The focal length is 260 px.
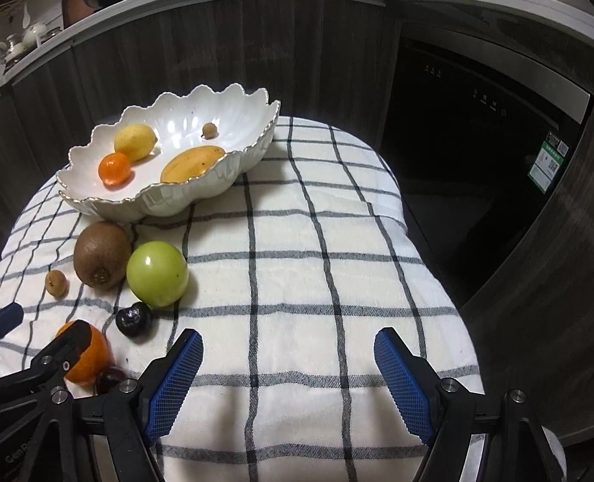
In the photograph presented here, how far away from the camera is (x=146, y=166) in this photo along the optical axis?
310 mm

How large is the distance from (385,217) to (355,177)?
2.95 inches

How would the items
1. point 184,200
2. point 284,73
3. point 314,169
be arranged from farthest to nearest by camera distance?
point 284,73 > point 314,169 > point 184,200

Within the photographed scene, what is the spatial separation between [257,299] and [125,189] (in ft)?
0.76

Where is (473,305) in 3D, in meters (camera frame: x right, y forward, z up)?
(0.358, 0.436, -0.123)

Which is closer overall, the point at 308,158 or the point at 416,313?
the point at 416,313

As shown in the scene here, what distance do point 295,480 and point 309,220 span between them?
213mm

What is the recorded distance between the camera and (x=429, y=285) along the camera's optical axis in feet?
0.67

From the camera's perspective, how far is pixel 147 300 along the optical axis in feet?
0.53

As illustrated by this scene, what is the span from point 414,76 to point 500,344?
0.65 m

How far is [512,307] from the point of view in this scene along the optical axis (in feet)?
1.07

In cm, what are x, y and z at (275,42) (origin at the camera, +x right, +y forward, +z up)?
(-5.4, 59.0, 56.4)

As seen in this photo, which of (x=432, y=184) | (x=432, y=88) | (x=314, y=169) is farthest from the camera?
(x=432, y=184)

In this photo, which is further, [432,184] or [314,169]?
[432,184]

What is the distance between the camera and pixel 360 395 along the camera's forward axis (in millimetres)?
145

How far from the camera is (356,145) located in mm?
361

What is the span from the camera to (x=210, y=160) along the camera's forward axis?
0.25 meters

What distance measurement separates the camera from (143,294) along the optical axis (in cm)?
15.9

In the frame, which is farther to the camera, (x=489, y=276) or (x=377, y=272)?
(x=489, y=276)

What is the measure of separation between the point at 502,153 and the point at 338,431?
464 mm

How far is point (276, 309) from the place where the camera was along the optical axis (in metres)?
0.19

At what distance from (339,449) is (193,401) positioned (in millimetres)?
97

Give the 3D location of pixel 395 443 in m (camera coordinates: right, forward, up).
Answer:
(0.064, 0.121, -0.125)
